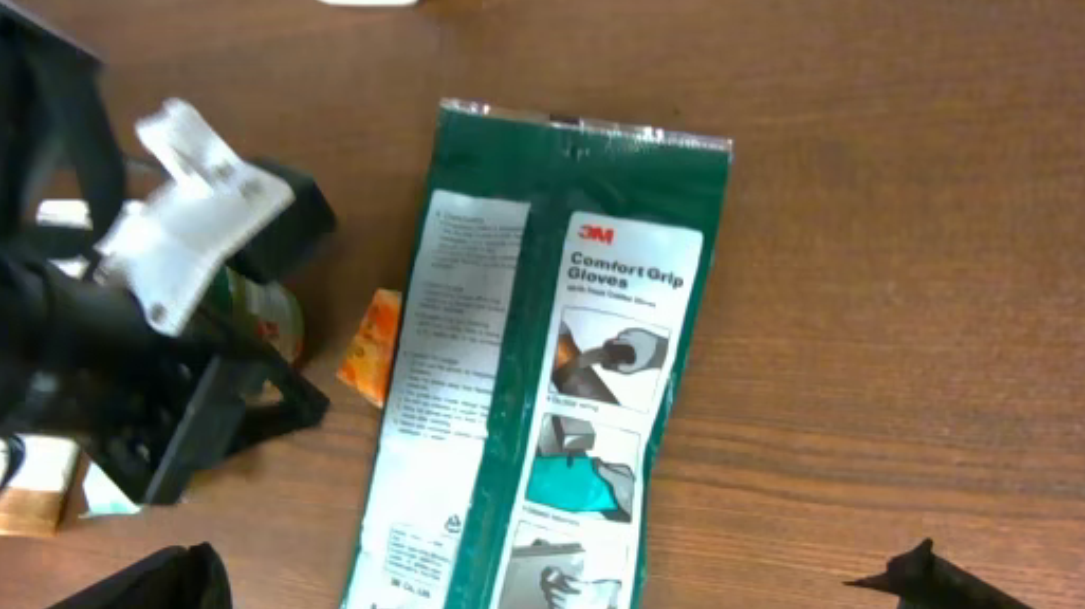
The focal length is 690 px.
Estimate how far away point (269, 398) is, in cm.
37.5
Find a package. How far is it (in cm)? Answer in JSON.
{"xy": [572, 214], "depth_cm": 32.1}
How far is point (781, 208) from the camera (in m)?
0.322
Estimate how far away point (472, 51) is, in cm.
40.4
